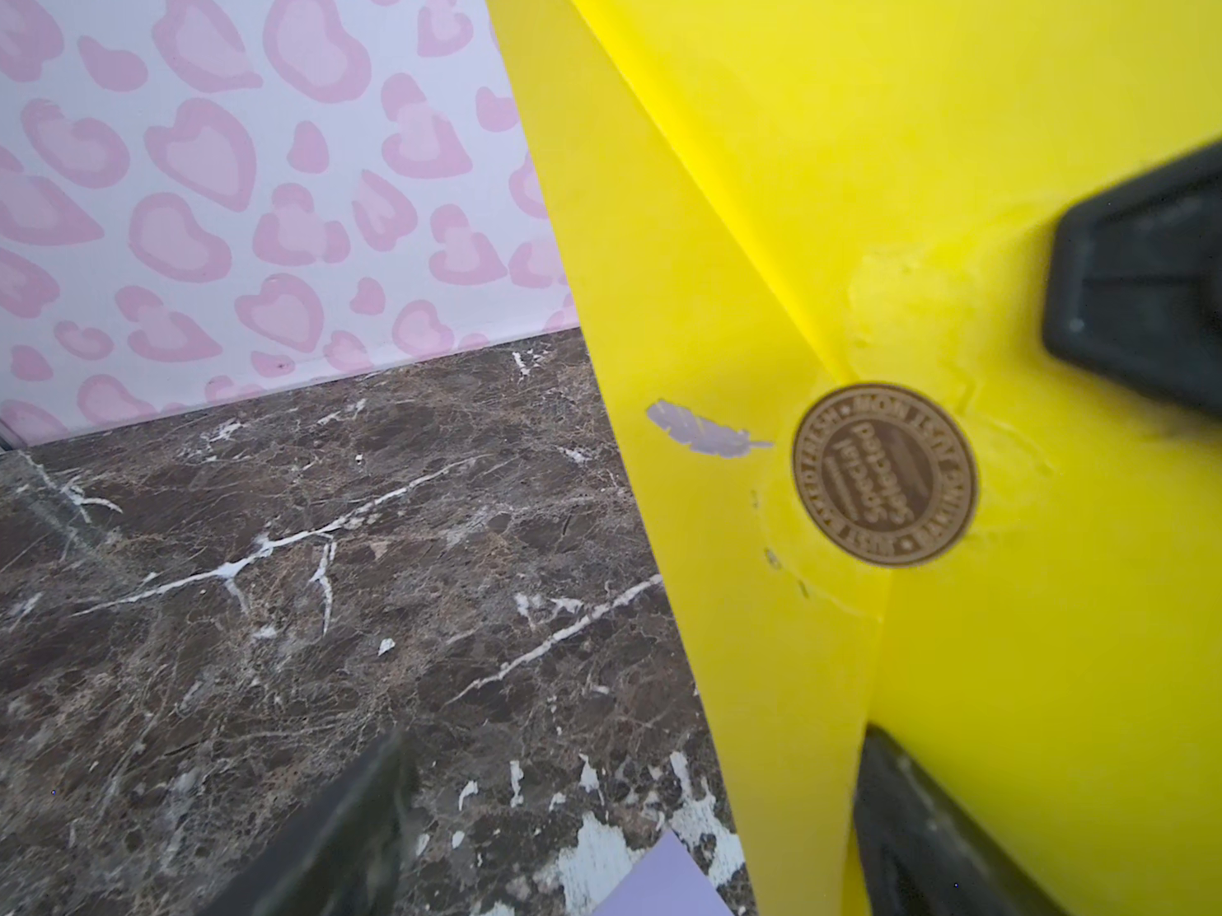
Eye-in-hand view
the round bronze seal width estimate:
0.02 meters
